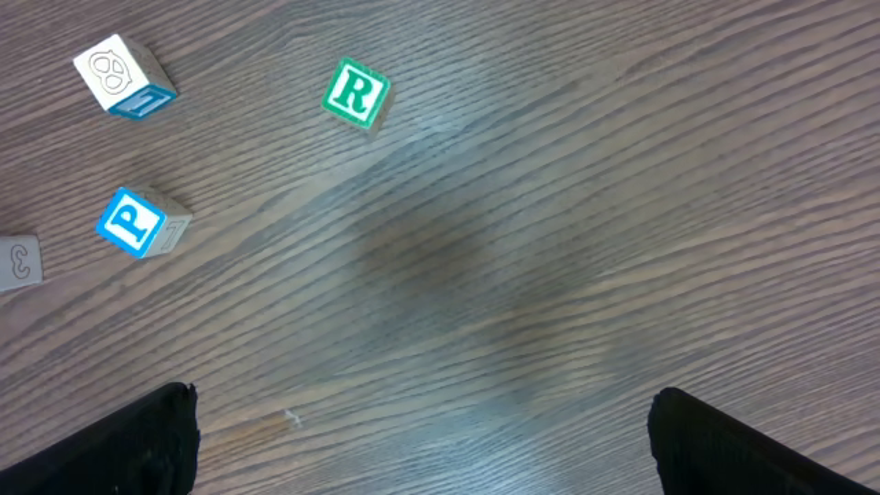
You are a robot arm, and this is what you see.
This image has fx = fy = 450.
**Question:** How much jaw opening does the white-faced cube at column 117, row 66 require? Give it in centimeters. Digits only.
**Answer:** 3.9

